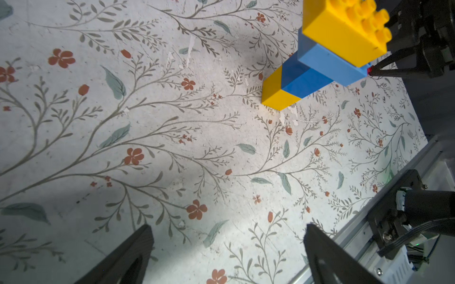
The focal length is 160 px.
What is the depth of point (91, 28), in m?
0.147
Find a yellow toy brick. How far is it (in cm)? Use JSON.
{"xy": [343, 25], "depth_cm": 10.4}
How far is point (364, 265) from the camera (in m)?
0.231
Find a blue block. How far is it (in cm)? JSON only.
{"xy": [315, 55], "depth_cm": 13.1}
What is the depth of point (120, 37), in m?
0.155
